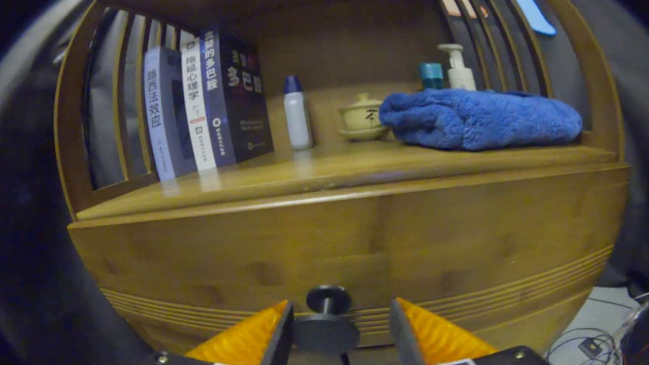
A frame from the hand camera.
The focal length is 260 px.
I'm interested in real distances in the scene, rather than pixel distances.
The straight-line distance between the spot at column 202, row 79 and the spot at column 276, row 208 is 310 millimeters.
The distance from the camera to the spot at column 202, row 79 comes out to 320 millimeters.
The distance between the lens and the spot at column 513, row 215 is 120 millimeters.
The distance from the camera to the spot at column 257, row 216 is 136 millimeters.
The camera sees the spot at column 507, row 314 at a depth of 133 millimeters.
From where the picture was taken, the spot at column 276, row 208 is about 133 millimeters away.
From the viewpoint of this photo, the spot at column 172, row 269 is 153 millimeters away.
The straight-line distance between the spot at column 172, row 269 and the spot at column 160, row 360 is 112 millimeters.
